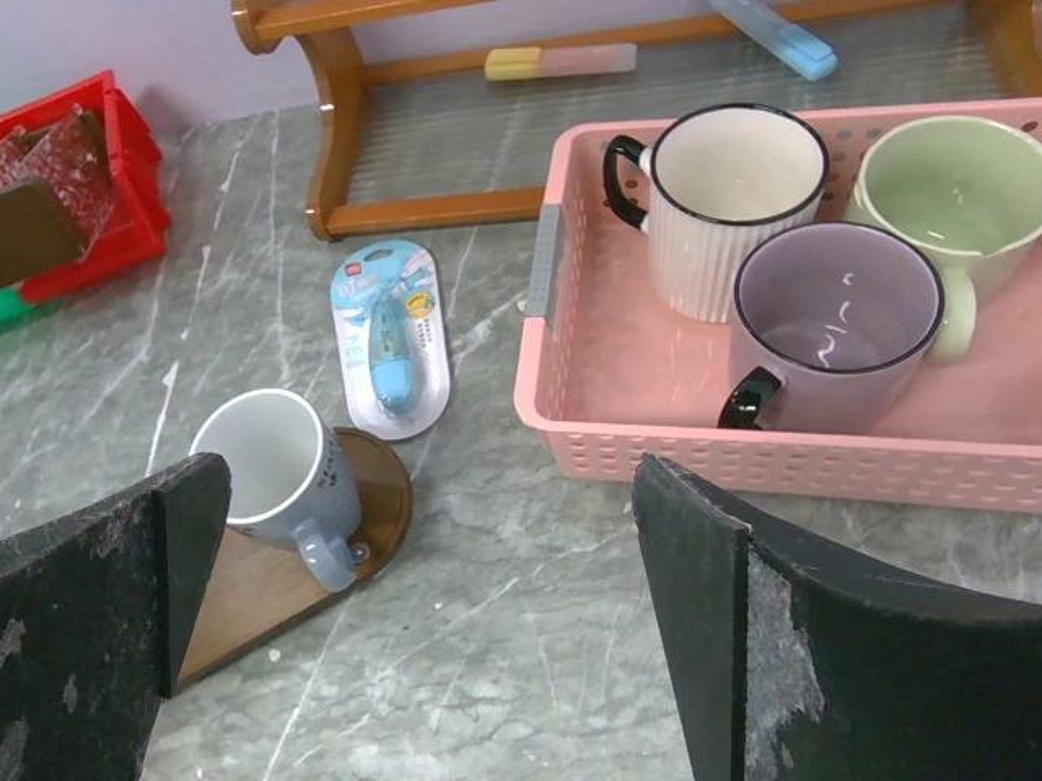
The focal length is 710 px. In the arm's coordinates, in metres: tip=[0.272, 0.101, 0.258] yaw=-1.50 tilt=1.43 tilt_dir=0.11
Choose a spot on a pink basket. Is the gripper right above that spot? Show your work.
Pink basket: pixel (977, 459)
Going straight down, the gripper lands at: (558, 678)
Error right in the picture ≈ 0.187 m
Error up in the picture ≈ 0.066 m
Picture right, in the arm's axes = (cos(yaw), sin(yaw)) = (cos(-1.50), sin(-1.50)) = (0.071, -0.997)
Picture up, in the arm's axes = (-sin(yaw), cos(yaw)) = (0.997, 0.071)
Move = error right * picture right + error up * picture up = 0.187 * (0.071, -0.997) + 0.066 * (0.997, 0.071) = (0.079, -0.182) m
New position = tip + move = (0.272, 0.101) + (0.079, -0.182) = (0.351, -0.081) m
Distance to move = sqrt(0.079^2 + (-0.182)^2) = 0.198 m
Lined up (within 0.02 m)? 0.198 >= 0.02, so no
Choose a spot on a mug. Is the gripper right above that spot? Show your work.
Mug: pixel (733, 166)
Going straight down, the gripper lands at: (558, 678)
Error right in the picture ≈ 0.125 m
Error up in the picture ≈ 0.253 m
Picture right, in the arm's axes = (cos(yaw), sin(yaw)) = (cos(-1.50), sin(-1.50)) = (0.071, -0.997)
Picture up, in the arm's axes = (-sin(yaw), cos(yaw)) = (0.997, 0.071)
Move = error right * picture right + error up * picture up = 0.125 * (0.071, -0.997) + 0.253 * (0.997, 0.071) = (0.261, -0.107) m
New position = tip + move = (0.272, 0.101) + (0.261, -0.107) = (0.533, -0.006) m
Distance to move = sqrt(0.261^2 + (-0.107)^2) = 0.282 m
Lined up (within 0.02 m)? 0.282 >= 0.02, so no
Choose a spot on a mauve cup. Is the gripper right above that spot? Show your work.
Mauve cup: pixel (837, 285)
Going straight down, the gripper lands at: (558, 678)
Error right in the picture ≈ 0.165 m
Error up in the picture ≈ 0.179 m
Picture right, in the arm's axes = (cos(yaw), sin(yaw)) = (cos(-1.50), sin(-1.50)) = (0.071, -0.997)
Picture up, in the arm's axes = (-sin(yaw), cos(yaw)) = (0.997, 0.071)
Move = error right * picture right + error up * picture up = 0.165 * (0.071, -0.997) + 0.179 * (0.997, 0.071) = (0.190, -0.152) m
New position = tip + move = (0.272, 0.101) + (0.190, -0.152) = (0.462, -0.051) m
Distance to move = sqrt(0.190^2 + (-0.152)^2) = 0.243 m
Lined up (within 0.02 m)? 0.243 >= 0.02, so no
